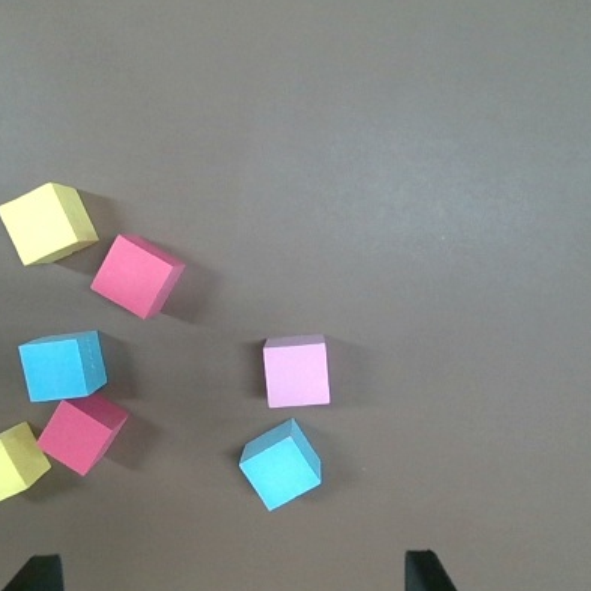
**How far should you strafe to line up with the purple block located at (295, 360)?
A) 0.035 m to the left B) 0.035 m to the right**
B

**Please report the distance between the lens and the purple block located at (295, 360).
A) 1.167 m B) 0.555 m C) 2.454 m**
B

